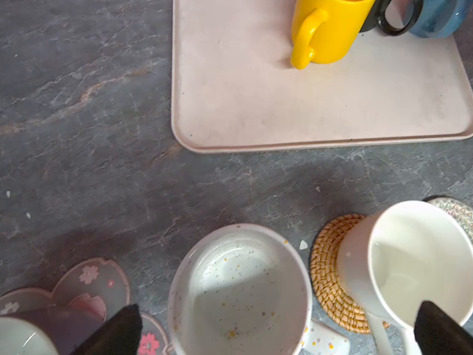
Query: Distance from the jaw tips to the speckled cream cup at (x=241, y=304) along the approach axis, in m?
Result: 0.110 metres
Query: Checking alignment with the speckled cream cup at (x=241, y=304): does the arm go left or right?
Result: left
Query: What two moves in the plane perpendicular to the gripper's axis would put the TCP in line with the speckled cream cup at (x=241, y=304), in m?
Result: 0.031 metres left and 0.135 metres down
